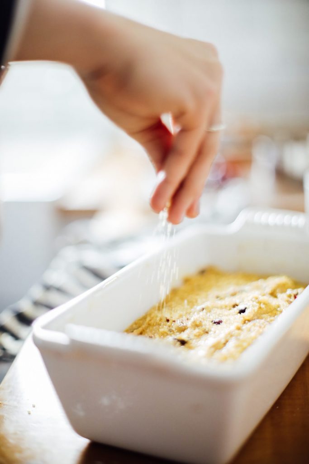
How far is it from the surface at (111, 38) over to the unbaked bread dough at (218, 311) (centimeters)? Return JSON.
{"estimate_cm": 22.3}
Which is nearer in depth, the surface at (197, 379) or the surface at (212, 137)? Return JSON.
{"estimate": "surface at (197, 379)"}
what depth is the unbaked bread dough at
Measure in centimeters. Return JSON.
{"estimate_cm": 59.2}
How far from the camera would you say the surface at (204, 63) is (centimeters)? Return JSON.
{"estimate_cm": 52.5}
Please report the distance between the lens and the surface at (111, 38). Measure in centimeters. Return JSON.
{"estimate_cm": 49.6}
